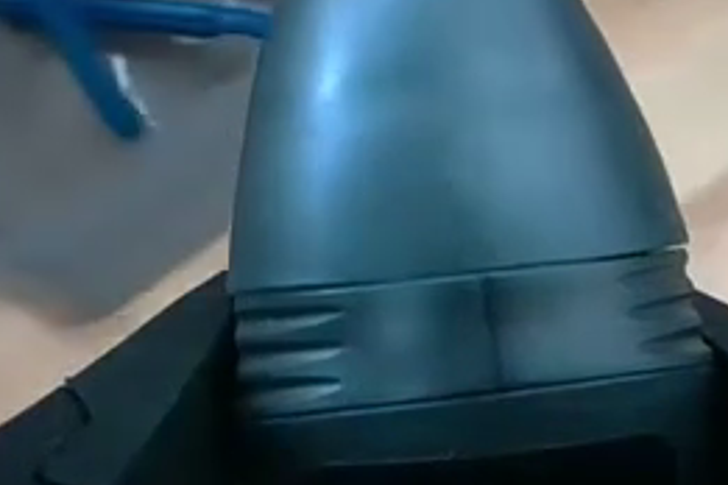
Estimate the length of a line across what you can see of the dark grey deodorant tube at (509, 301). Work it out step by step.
Physical span ≈ 4.2 cm
Edges: (236, 310), (693, 295)
Span in the image = √((693 - 236)² + (310 - 295)²) = 457 px
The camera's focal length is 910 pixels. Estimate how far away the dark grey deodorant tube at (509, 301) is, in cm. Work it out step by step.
Distance = focal length · physical span / span in the image = 910 · 4.2 / 457 = 8.4 cm
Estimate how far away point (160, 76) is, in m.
0.30
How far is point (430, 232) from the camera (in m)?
0.08
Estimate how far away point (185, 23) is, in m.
0.29
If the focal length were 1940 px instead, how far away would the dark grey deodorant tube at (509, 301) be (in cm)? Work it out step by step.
Distance = focal length · physical span / span in the image = 1940 · 4.2 / 457 = 17.8 cm
